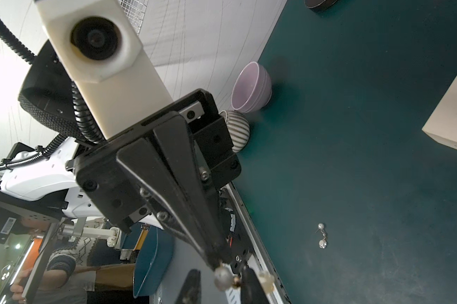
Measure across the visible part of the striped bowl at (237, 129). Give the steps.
True size ≈ 8.7 cm
Edge pixels: (231, 110), (244, 147)
Size in the image = √((244 - 231)² + (147 - 110)²) = 39 px
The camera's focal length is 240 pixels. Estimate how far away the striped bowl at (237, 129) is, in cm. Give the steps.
Depth = focal length · true size / size in the image = 240 · 8.7 / 39 = 53.5 cm
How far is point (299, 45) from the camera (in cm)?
51.5
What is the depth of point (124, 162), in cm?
13.0
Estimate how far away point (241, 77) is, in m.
0.571
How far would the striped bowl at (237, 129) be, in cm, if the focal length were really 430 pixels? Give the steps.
Depth = focal length · true size / size in the image = 430 · 8.7 / 39 = 95.9 cm
